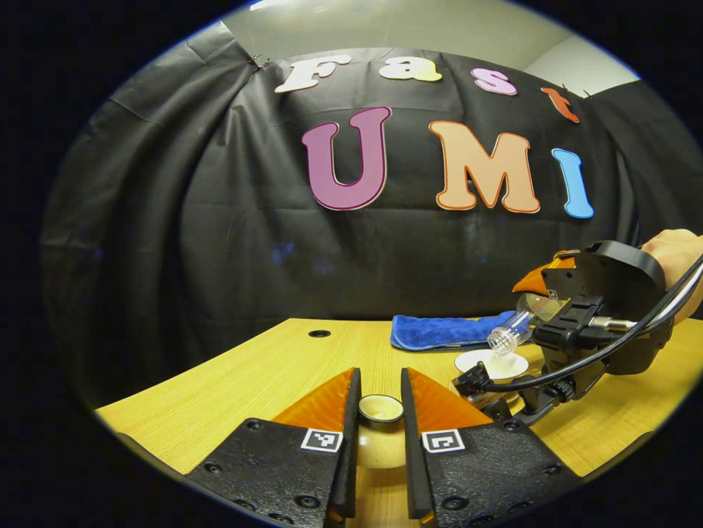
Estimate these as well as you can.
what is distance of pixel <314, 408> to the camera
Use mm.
Around 96 millimetres
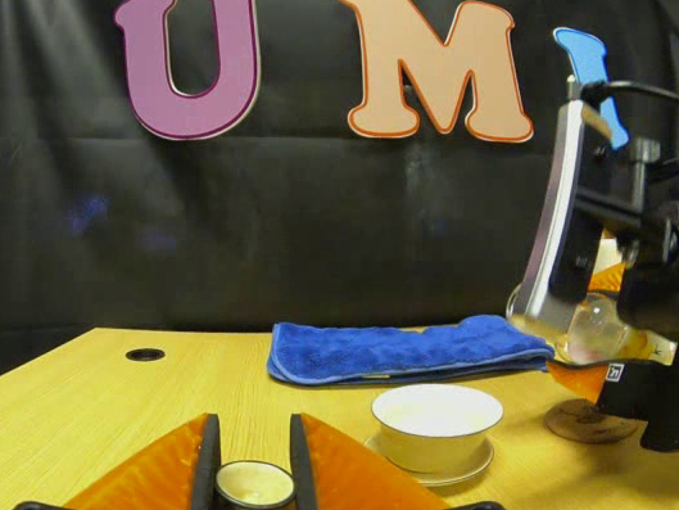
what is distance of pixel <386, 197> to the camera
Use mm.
Around 620 millimetres
